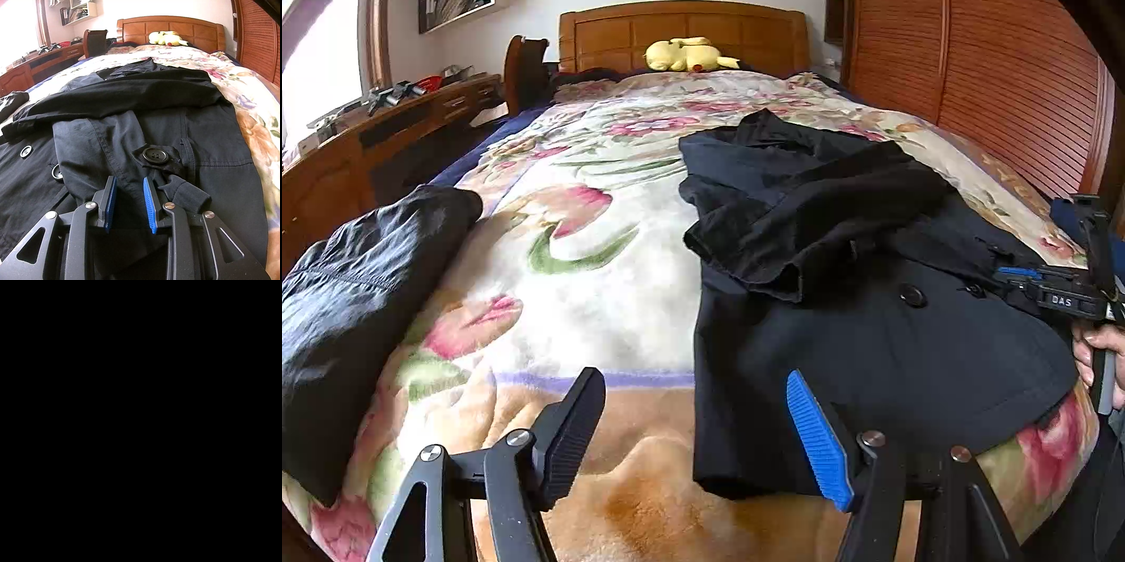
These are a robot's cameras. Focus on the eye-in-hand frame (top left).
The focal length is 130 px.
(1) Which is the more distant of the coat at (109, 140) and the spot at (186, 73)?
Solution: the spot at (186, 73)
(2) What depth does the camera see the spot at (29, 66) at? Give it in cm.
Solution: 80.4 cm
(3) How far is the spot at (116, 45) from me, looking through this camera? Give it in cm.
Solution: 135.6 cm
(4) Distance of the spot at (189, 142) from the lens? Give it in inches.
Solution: 6.2 in
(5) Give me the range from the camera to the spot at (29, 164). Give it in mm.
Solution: 130 mm
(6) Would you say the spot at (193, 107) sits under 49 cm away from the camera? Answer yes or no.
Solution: yes
